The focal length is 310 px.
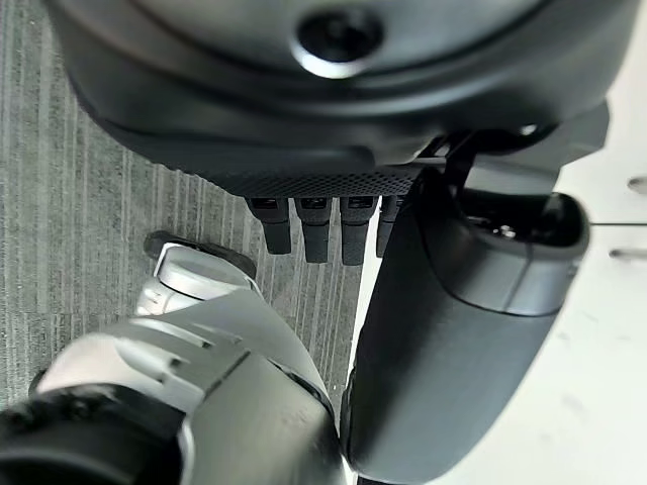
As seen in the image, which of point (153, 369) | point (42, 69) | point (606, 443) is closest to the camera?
point (153, 369)

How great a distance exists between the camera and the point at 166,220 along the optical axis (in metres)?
0.497

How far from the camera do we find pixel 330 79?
4.4 centimetres

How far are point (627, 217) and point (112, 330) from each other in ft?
1.199

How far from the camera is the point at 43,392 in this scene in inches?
2.85

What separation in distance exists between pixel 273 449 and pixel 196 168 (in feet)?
0.242

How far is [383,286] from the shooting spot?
75 millimetres

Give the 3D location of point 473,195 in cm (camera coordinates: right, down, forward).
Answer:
(2.7, -1.1, 6.0)

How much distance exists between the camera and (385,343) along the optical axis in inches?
2.97

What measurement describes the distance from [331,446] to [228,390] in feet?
0.136

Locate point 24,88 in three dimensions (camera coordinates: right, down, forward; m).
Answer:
(-0.422, -0.222, 0.399)

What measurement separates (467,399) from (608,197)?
307 millimetres

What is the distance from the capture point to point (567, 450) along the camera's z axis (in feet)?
0.970

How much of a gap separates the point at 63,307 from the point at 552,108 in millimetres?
628

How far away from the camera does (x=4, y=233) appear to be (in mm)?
424

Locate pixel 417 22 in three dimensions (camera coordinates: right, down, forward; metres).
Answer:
(0.010, -0.030, 0.039)

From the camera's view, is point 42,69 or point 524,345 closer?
point 524,345

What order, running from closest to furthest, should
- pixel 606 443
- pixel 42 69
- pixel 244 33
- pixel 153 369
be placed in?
pixel 244 33
pixel 153 369
pixel 606 443
pixel 42 69

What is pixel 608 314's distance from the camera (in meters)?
0.273

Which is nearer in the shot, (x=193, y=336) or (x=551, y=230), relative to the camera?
(x=551, y=230)

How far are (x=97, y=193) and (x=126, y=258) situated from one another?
0.342 feet

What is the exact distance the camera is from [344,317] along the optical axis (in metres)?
0.674
